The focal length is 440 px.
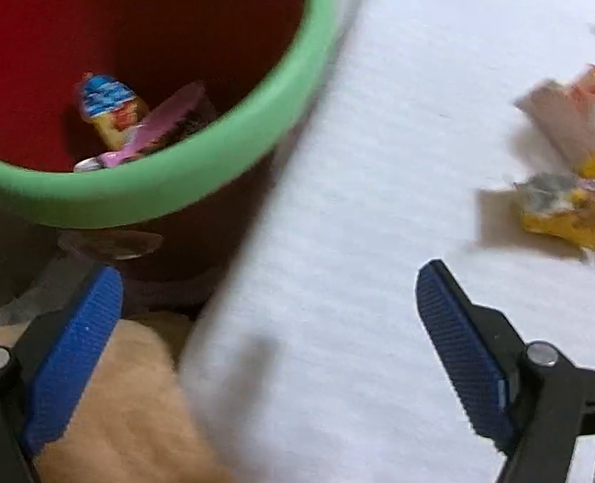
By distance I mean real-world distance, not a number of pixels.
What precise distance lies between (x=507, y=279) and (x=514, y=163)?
66mm

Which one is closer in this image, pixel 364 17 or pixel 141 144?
pixel 364 17

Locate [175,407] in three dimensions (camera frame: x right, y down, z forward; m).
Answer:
(-0.041, 0.059, 0.141)

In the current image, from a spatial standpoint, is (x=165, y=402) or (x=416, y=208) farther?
(x=416, y=208)

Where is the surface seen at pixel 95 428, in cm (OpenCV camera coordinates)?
(-6.1, 6.2, 11.8)

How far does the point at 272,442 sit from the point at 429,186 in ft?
0.444

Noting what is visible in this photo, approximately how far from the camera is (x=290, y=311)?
178 mm

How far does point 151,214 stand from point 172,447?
96mm

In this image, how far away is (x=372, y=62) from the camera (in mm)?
227

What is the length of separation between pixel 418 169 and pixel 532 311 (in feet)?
0.300

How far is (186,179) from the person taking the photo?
0.169m

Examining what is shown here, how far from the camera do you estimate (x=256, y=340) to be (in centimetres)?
17.2

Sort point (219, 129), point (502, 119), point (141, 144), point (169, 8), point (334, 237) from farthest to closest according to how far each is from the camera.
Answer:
point (141, 144) > point (169, 8) > point (502, 119) > point (334, 237) > point (219, 129)

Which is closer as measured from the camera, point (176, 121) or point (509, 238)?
point (509, 238)

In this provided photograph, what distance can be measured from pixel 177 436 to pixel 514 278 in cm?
16.1

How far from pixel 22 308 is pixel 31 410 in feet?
2.052

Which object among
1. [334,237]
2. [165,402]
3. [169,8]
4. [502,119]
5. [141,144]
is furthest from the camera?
[141,144]

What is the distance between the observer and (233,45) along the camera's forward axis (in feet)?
1.040

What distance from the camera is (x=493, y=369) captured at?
77 mm

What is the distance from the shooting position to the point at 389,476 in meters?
0.158

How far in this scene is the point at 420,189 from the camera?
20.3 cm

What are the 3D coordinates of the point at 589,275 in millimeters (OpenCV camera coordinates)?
(156, 27, 198)

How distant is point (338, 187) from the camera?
199 millimetres
